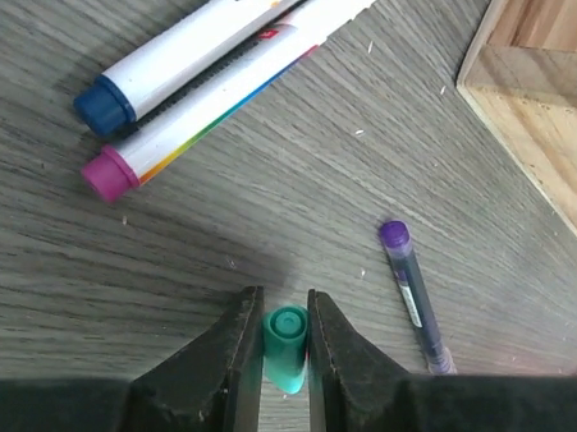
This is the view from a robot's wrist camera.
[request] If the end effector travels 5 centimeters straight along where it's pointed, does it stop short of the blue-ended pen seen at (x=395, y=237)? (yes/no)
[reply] no
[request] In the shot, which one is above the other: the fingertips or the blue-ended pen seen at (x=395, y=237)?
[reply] The blue-ended pen seen at (x=395, y=237) appears above the fingertips in the shot.
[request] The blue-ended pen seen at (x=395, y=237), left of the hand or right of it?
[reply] Easy: right.
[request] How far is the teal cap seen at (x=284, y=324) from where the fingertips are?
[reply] Around 1.6 centimeters to the teal cap seen at (x=284, y=324).
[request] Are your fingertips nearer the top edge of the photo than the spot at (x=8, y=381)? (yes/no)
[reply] Yes.
